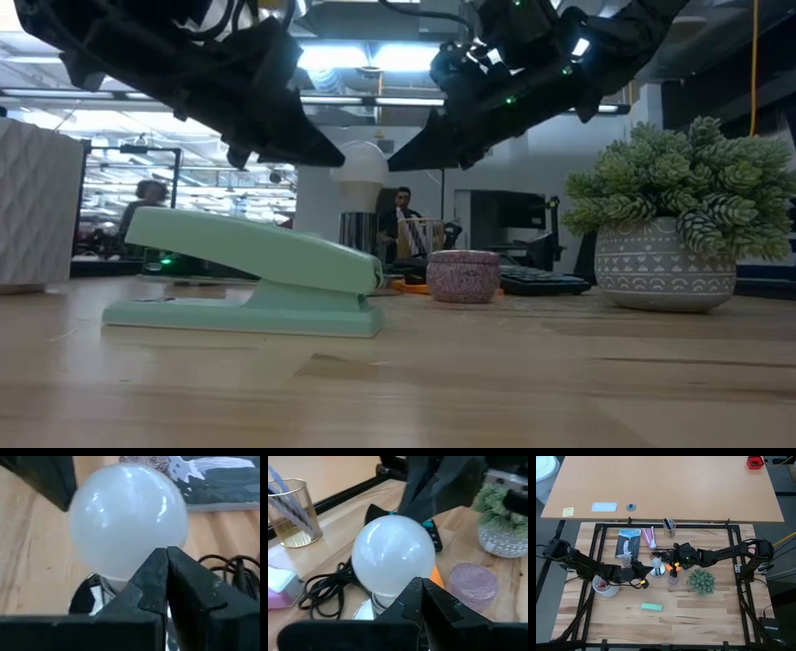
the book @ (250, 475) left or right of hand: Right.
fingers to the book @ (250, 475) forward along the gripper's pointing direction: 253mm.
